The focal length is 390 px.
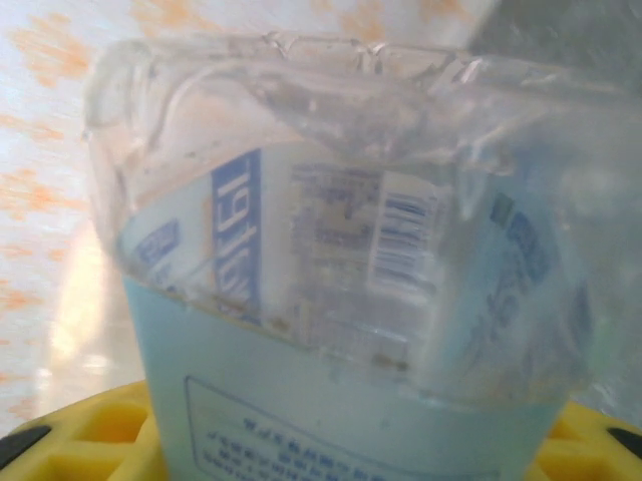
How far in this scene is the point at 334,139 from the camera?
0.772 feet

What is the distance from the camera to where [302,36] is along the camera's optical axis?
392 millimetres

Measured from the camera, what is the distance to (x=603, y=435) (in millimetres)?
61

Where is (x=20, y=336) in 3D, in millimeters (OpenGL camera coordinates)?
(-371, -121, -473)

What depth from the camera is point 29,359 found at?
0.500 metres

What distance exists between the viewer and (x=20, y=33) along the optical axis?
302mm

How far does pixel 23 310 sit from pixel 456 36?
0.593 meters

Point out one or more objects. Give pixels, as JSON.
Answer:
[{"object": "clear bottle", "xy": [341, 301]}]

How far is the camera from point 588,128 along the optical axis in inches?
8.78

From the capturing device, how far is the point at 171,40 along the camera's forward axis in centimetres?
34.7

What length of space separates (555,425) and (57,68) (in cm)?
40.8

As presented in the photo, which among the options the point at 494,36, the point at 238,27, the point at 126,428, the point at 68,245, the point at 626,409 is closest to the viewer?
the point at 126,428

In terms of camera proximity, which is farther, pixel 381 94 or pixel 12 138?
pixel 12 138

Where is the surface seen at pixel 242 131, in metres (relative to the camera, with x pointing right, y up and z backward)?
(-0.051, 0.065, -0.240)

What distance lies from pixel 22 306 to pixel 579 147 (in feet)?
1.840

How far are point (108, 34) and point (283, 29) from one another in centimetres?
15.4

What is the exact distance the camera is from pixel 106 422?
68mm

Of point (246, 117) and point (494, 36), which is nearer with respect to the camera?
point (246, 117)
